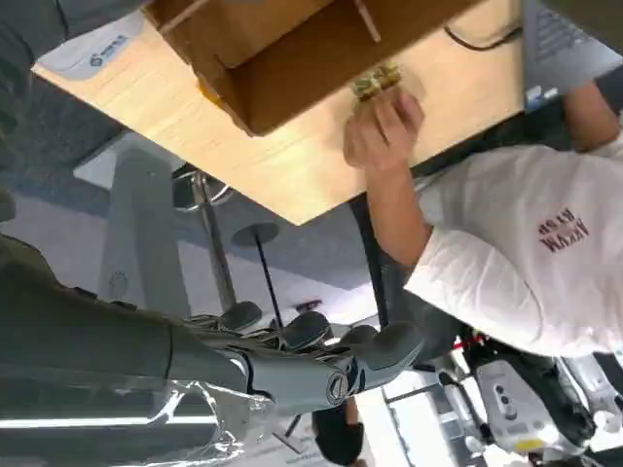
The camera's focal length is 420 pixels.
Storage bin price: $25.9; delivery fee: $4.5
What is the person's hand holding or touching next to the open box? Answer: A small, shiny, gold-and-green item
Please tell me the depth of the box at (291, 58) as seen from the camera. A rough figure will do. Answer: 27 cm.
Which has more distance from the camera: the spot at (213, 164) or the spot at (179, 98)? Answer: The spot at (213, 164).
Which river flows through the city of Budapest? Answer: The Danube flows through Budapest.
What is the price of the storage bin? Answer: $25.9
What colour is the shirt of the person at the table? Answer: White
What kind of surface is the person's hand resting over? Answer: A light wooden tabletop
